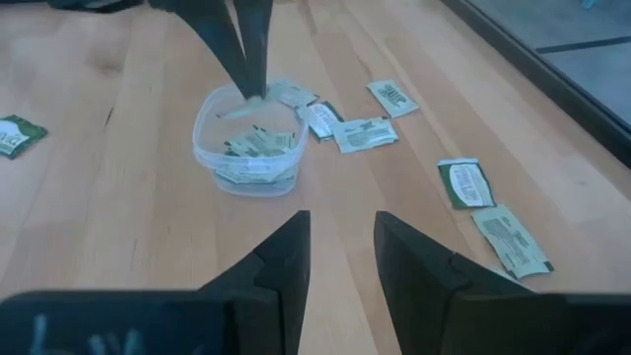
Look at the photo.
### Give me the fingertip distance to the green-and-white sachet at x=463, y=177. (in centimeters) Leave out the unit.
21.2

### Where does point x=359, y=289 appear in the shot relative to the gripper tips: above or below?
below

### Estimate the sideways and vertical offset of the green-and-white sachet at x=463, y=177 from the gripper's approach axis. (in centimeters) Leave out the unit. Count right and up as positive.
12.2, -4.4

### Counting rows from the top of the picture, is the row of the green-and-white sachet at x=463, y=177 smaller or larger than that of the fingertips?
smaller

